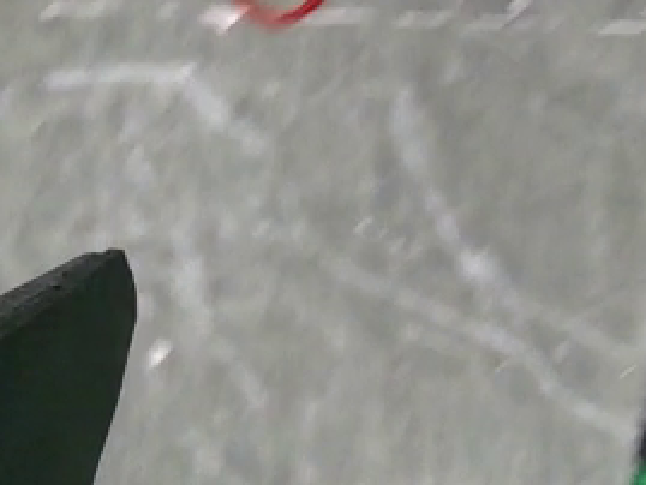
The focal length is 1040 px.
Prompt: Depth reading at the spot at pixel <577, 37> in inches?
Response: 17.7 inches

Prompt: Say the depth of the spot at pixel <555, 109>. Measure in inches.
Response: 17.9 inches

Prompt: Is the spot at pixel <301, 157> nearer the camera than the spot at pixel <32, 409>, or is it the reverse?
Response: the spot at pixel <32, 409>

Prompt: Tell me the distance from the viewpoint to the spot at pixel <459, 114>. Measure in inches.
Response: 18.8 inches

Prompt: I'd like to know the distance between the spot at pixel <455, 255> and the spot at pixel <193, 210>. Measure in inches.
Response: 5.9 inches

Prompt: The spot at pixel <455, 255> is how far from the camera in inches?
Response: 18.8 inches

Prompt: What distance is the spot at pixel <193, 210> from the camera at in inches?
Response: 21.8 inches

